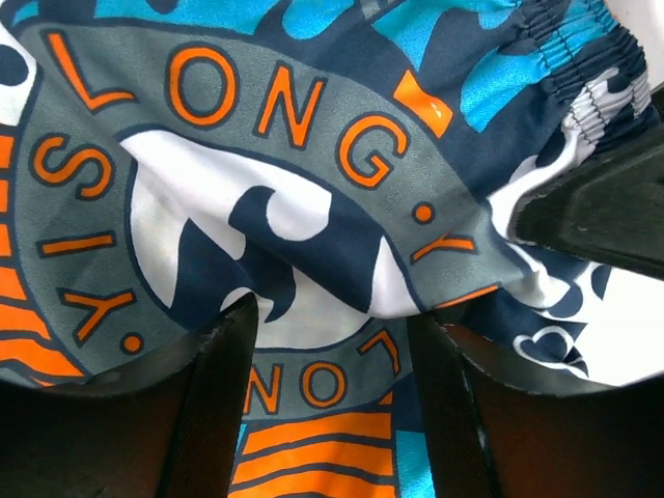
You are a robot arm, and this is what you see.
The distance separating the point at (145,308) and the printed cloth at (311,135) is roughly 80 millimetres.
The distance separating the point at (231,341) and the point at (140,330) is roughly 43 millimetres.
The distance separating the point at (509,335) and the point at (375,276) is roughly 52 millimetres.
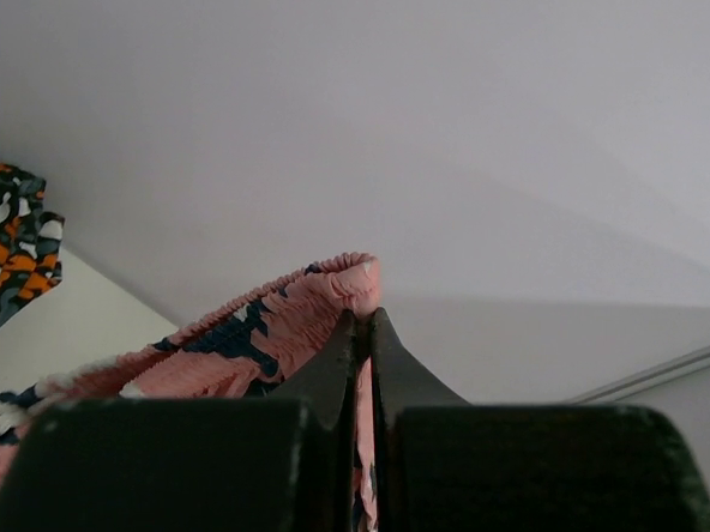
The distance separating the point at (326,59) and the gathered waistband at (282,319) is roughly 431 millimetres.
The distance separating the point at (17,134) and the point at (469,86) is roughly 553 millimetres.
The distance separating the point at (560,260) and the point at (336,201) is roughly 355 millimetres.
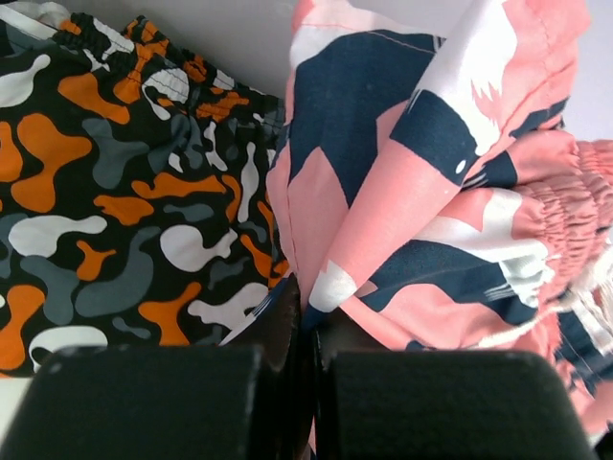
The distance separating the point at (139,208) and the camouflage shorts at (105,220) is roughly 23 millimetres.
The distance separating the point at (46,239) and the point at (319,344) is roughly 239 millimetres.
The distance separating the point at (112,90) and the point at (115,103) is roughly 8 millimetres.
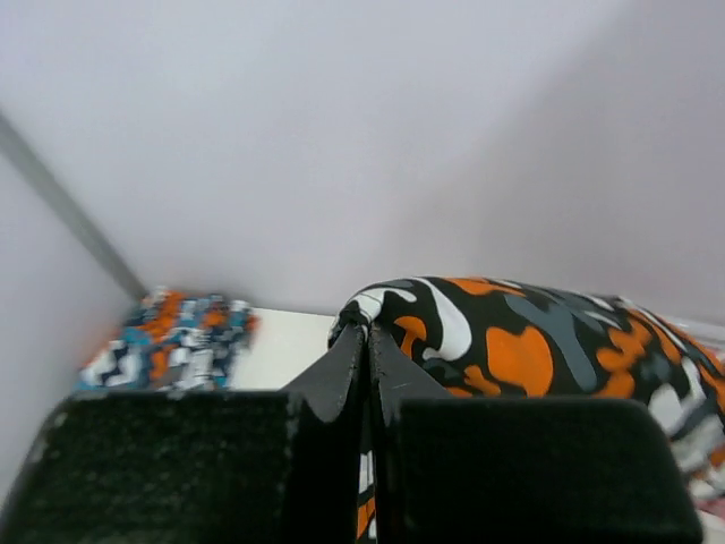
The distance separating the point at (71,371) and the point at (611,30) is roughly 1014 millimetres.
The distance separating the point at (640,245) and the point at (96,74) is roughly 750 millimetres.
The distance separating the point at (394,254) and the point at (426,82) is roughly 283 millimetres.
